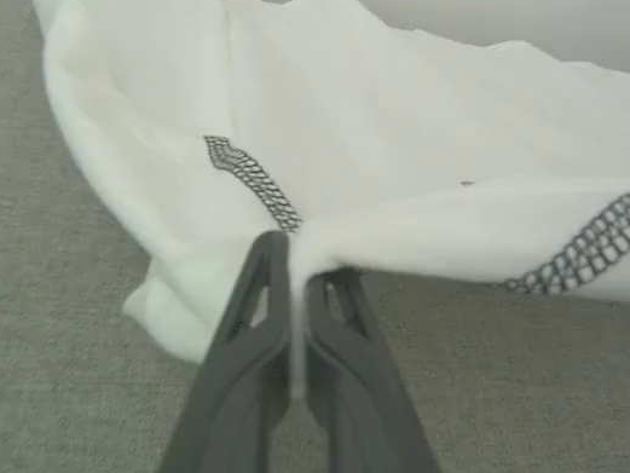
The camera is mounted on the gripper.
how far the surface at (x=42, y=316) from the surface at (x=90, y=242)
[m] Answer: The distance is about 0.031 m.
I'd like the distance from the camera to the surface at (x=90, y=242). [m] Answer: It's 0.199 m away.
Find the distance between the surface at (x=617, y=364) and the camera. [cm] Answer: 22.1 cm.
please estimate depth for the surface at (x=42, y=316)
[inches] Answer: Approximately 7.0 in.
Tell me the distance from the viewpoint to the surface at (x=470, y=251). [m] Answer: That's 0.101 m.
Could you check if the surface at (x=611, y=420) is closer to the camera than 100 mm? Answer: no
